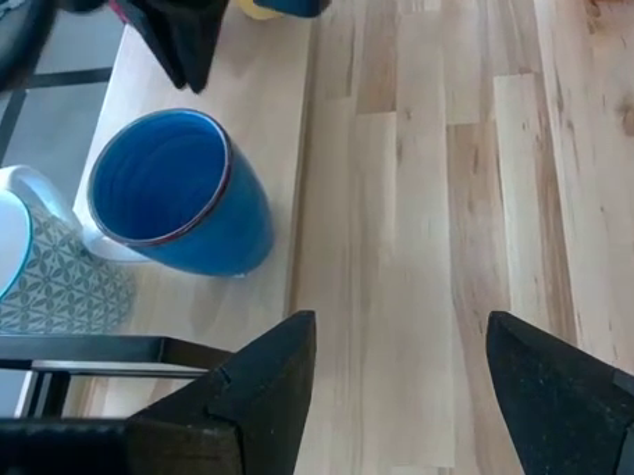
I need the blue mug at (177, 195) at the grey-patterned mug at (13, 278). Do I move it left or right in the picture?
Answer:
left
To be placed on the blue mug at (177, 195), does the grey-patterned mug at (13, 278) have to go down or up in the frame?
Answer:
up
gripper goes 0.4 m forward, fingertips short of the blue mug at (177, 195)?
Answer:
No
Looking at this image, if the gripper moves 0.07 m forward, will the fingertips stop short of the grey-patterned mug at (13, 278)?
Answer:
Yes
